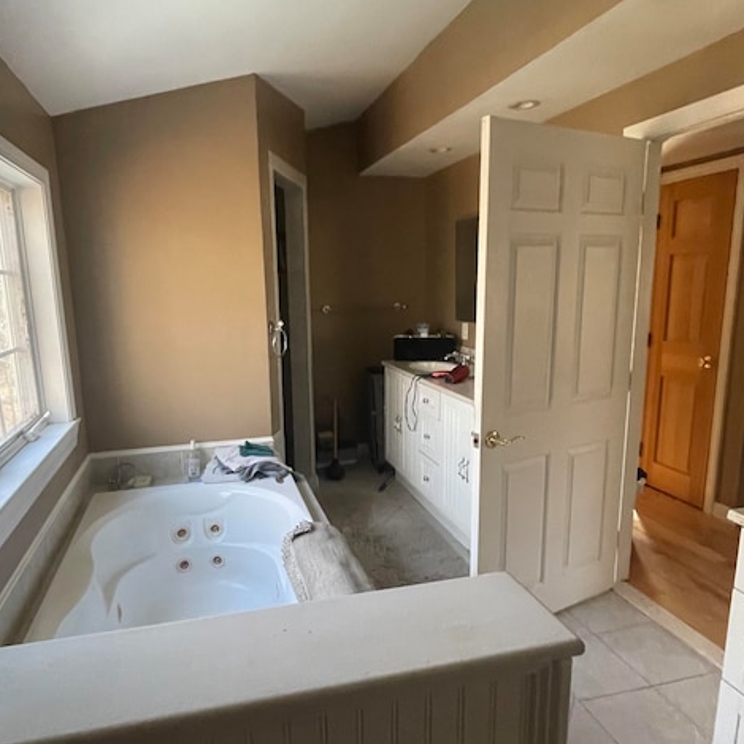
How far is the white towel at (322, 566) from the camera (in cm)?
187.5
